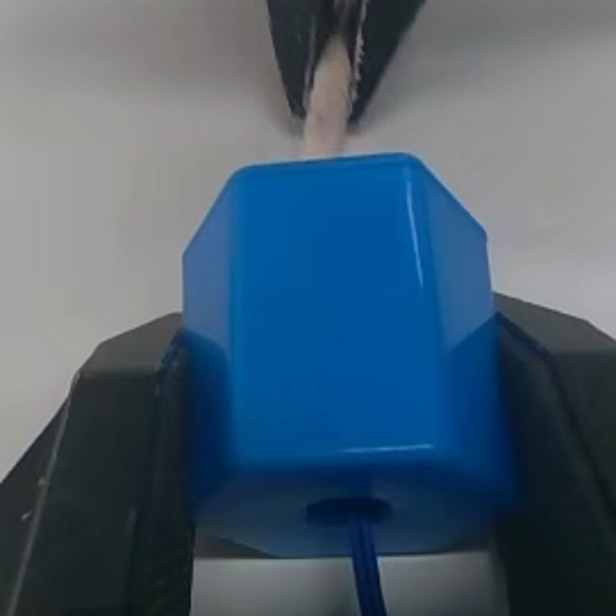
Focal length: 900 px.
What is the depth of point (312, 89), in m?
0.117
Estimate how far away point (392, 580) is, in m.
0.091
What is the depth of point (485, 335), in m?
0.085
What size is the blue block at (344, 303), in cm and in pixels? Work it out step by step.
Physical size ≈ 3.3 cm
Edges: (338, 159), (353, 511)
Apparent size = √((353 − 338)² + (511 − 159)²) = 352 px
